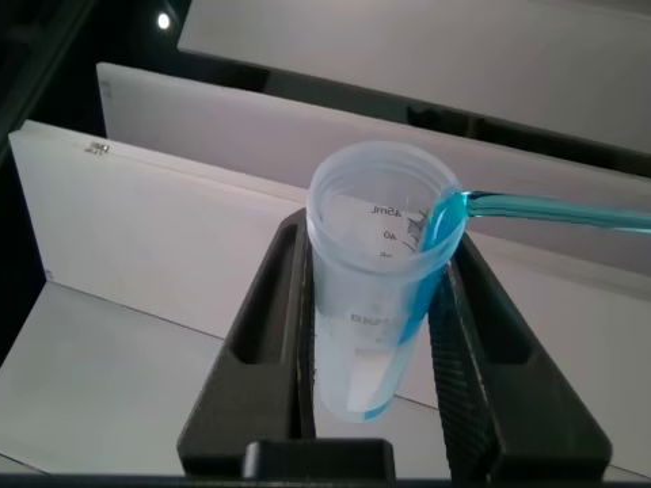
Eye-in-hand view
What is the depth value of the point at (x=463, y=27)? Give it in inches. ~54.4 in
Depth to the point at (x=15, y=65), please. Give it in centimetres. ~223.3 cm
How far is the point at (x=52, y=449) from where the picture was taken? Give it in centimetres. ~103.2 cm
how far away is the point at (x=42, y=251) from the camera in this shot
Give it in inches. ~44.2 in
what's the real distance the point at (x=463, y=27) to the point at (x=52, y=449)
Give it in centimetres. ~163.8 cm
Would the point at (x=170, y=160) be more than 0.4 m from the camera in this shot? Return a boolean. True
